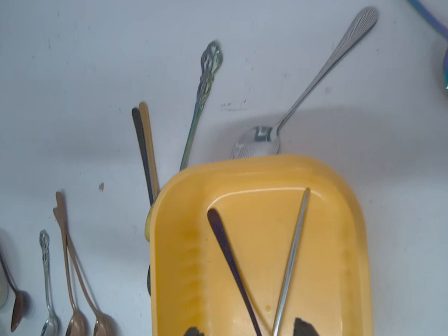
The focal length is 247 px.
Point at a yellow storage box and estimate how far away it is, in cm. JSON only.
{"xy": [178, 252], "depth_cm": 23.0}
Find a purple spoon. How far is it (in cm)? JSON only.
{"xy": [234, 265], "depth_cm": 24.3}
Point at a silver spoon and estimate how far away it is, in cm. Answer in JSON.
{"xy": [291, 260], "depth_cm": 22.4}
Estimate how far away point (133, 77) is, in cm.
30.9
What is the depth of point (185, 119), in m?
0.28
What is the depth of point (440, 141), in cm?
19.3
